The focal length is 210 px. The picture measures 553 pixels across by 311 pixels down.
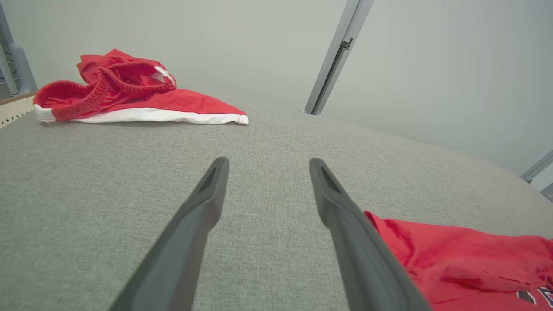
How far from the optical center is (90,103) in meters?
0.258

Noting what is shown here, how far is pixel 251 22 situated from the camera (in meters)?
0.598

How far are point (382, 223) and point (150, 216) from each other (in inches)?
9.50

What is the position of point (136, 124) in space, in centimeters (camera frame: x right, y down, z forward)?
(-18.9, -3.4, 28.1)

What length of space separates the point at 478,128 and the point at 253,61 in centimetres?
87.2

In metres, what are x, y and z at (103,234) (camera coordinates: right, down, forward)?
(-0.144, 0.071, 0.169)

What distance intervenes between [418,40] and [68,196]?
841mm

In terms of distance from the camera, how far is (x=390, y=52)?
0.640 meters

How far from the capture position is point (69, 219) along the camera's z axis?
0.171 m

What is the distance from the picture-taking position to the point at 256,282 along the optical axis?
0.170 meters

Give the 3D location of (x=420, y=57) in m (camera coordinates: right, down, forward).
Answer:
(0.450, -0.288, 0.643)

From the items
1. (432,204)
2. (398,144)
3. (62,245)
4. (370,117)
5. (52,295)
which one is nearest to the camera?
(52,295)

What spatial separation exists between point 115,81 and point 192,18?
16.94 inches

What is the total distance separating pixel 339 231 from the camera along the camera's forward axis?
0.232ft

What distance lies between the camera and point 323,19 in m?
0.591

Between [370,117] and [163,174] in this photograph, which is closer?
[163,174]

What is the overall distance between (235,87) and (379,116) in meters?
0.527

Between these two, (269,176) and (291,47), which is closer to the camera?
(269,176)

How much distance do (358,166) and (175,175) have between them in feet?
0.843

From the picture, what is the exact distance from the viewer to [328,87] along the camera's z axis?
720 mm

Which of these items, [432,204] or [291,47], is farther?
[291,47]

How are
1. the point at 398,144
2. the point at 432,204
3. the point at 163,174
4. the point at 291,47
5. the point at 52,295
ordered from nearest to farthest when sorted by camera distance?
the point at 52,295
the point at 163,174
the point at 432,204
the point at 398,144
the point at 291,47

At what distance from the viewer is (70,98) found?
0.927ft
